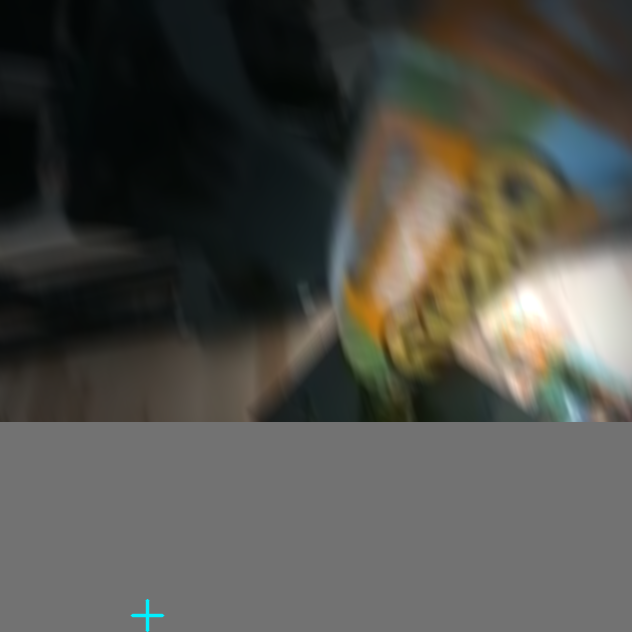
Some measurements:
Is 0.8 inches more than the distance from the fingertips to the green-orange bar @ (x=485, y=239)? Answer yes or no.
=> No.
